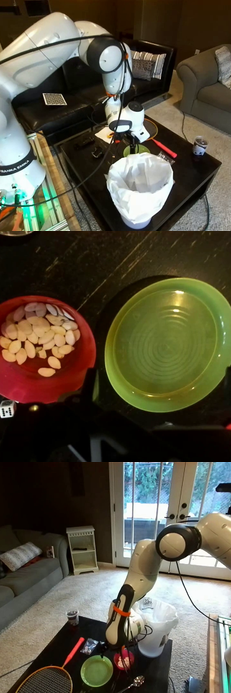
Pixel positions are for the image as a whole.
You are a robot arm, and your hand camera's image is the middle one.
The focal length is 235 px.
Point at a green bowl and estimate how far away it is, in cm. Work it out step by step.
Pixel: (167, 347)
Edge pixels: (134, 406), (205, 283)
Apparent size = sqrt((205 - 134)**2 + (406 - 283)**2) = 142 px
Actual size ~ 18.9 cm
Distance = focal length * actual size / apparent size = 235 * 18.9 / 142 = 31.3 cm
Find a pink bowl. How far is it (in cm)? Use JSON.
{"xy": [20, 388], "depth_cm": 28.3}
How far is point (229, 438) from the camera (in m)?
0.09
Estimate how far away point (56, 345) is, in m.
0.29
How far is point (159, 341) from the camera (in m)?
0.32
